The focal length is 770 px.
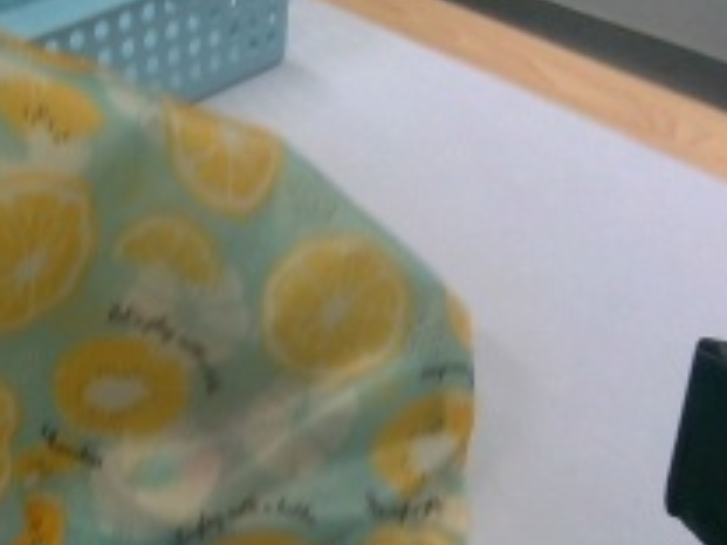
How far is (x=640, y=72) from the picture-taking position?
1824 mm

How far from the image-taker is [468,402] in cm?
27.7

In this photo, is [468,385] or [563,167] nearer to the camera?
[468,385]

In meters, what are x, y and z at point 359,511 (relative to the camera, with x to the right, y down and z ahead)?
(-0.002, 0.079, 0.252)

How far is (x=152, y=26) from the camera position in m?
0.410

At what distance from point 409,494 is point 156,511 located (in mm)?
87

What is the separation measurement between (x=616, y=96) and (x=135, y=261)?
1.307ft

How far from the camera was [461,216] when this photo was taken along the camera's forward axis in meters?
0.403

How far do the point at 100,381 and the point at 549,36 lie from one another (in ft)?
6.098

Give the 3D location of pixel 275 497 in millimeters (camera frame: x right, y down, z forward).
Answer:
(-29, 74, 246)

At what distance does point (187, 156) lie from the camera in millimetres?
230

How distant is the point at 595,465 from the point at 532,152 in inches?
7.80

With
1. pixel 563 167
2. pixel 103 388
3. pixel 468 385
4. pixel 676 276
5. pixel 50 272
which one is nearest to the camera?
pixel 50 272

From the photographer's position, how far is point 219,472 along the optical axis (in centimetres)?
24.9

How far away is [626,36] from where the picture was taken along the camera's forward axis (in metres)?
1.817

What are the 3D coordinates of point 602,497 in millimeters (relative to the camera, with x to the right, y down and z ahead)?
(86, 83, 292)

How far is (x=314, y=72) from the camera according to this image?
1.646 ft

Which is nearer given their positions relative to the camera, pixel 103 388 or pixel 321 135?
pixel 103 388

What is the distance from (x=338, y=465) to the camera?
25.7 centimetres

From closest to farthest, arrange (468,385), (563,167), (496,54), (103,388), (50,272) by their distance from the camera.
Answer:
(50,272), (103,388), (468,385), (563,167), (496,54)

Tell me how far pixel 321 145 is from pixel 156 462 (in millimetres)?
234

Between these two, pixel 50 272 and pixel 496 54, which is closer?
pixel 50 272

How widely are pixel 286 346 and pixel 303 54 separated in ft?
1.030
